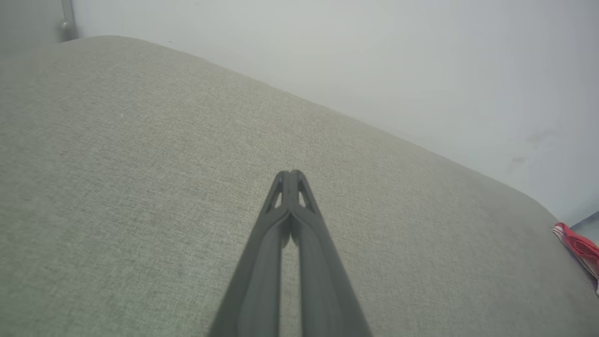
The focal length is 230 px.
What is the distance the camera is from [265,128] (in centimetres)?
31.7

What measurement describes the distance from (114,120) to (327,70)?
0.53 metres

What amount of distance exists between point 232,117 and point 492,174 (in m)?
0.90

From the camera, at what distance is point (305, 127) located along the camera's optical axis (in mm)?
359

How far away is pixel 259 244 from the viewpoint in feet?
0.22

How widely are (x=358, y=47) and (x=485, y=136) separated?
1.620 feet

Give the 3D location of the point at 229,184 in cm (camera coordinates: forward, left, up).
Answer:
(22.3, 6.8, -2.3)

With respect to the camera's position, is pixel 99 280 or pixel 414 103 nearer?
pixel 99 280

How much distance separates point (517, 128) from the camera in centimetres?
67.3

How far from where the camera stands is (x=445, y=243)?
0.27 metres

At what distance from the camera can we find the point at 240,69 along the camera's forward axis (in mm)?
656

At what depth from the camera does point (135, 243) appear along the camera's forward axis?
160 millimetres

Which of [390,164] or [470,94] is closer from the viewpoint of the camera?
[390,164]

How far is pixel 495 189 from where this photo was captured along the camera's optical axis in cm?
47.0

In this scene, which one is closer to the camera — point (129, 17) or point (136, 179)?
point (136, 179)

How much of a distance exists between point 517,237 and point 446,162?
17.6 cm

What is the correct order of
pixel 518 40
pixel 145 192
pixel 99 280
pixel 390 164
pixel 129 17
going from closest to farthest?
pixel 99 280
pixel 145 192
pixel 390 164
pixel 518 40
pixel 129 17

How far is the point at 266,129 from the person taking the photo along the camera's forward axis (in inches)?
12.40

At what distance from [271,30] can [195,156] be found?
1.597ft

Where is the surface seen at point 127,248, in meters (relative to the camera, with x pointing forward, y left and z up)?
(0.156, 0.121, -0.062)

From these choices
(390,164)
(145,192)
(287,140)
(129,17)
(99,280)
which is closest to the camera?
(99,280)

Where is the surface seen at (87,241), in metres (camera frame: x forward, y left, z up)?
(0.149, 0.145, -0.055)

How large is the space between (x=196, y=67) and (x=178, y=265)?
348 millimetres
